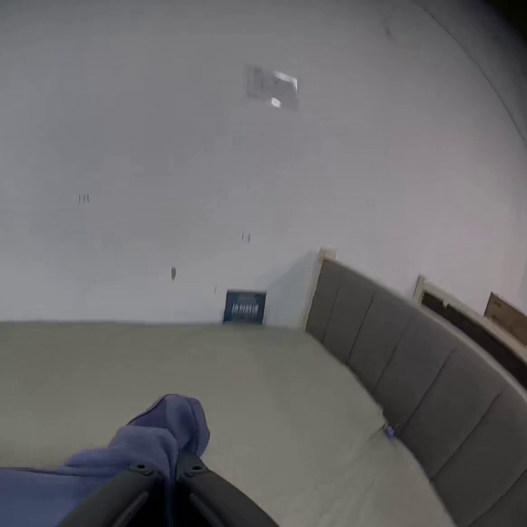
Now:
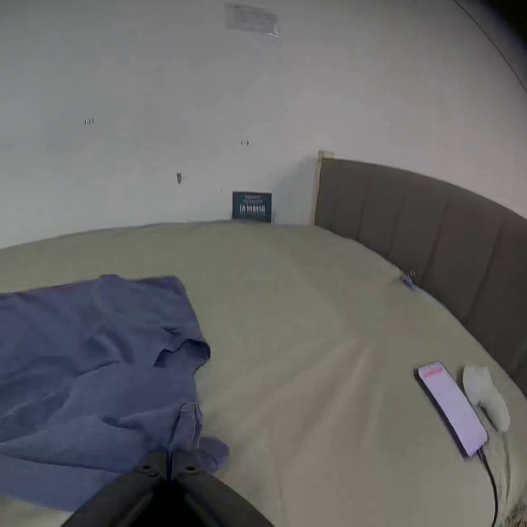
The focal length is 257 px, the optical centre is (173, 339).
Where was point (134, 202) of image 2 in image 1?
[125, 295]
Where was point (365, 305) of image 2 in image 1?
[338, 473]
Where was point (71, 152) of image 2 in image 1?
[63, 234]
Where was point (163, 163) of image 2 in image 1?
[157, 256]
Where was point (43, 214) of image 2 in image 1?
[30, 295]
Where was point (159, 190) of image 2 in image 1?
[152, 285]
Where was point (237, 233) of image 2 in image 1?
[227, 351]
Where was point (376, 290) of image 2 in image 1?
[353, 447]
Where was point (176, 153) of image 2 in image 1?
[172, 247]
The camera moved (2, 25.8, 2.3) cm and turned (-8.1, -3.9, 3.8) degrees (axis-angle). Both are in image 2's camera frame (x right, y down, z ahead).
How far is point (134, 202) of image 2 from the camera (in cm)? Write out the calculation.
Match in image 1: (125, 295)
Lens distortion: too large to triangulate
Depth ≈ 95.4 cm
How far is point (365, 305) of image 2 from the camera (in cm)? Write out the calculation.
Match in image 1: (338, 473)
Lens distortion: too large to triangulate
Depth ≈ 40.1 cm
